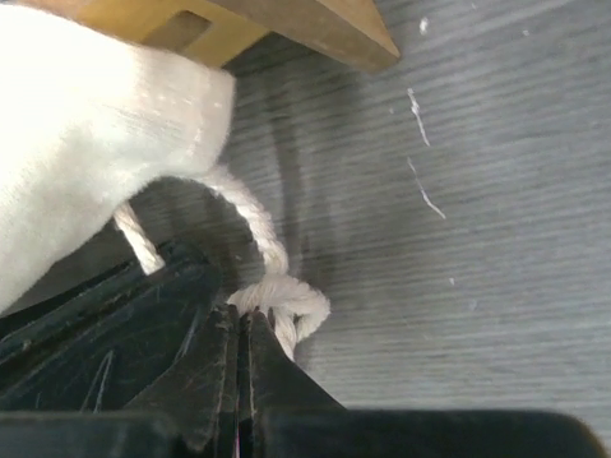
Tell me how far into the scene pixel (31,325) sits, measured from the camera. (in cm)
14.4 centimetres
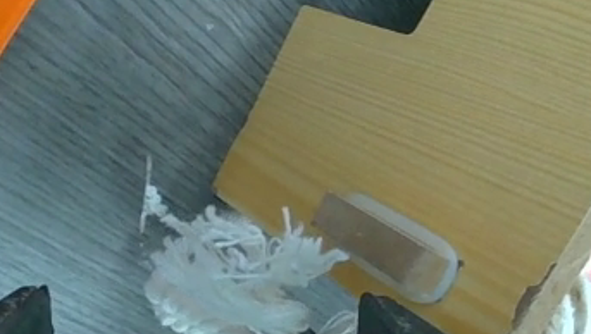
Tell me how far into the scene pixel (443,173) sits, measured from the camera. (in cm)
16.3 centimetres
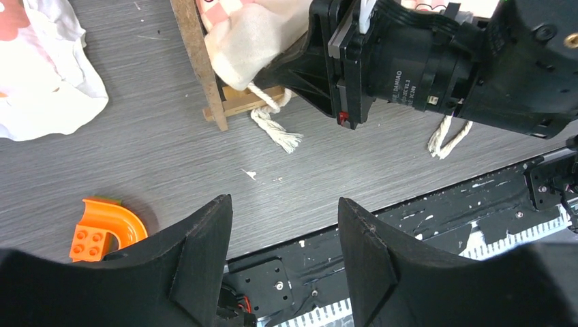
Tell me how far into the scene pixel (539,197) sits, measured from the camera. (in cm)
46.2 centimetres
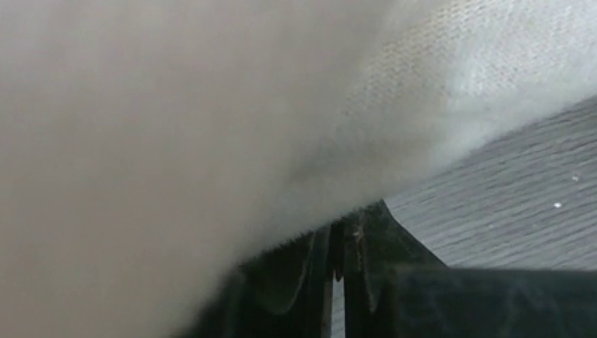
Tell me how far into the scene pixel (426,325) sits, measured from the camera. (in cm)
3.3 centimetres
